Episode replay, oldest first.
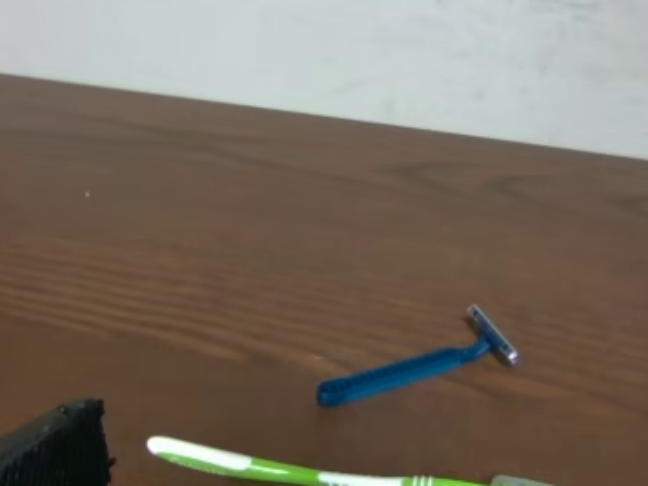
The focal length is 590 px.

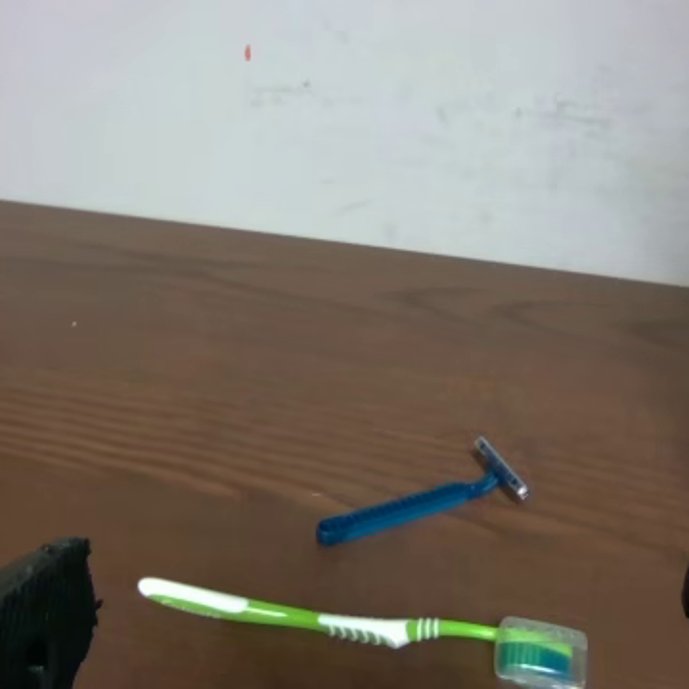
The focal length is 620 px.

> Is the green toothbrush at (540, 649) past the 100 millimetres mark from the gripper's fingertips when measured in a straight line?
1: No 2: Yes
2
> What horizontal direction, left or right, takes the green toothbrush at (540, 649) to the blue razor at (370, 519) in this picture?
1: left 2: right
1
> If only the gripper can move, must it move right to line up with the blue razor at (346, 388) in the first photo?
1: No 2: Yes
1
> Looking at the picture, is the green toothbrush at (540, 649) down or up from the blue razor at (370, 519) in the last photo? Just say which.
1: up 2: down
2
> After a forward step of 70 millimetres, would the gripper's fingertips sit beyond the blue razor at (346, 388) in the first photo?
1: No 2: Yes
1
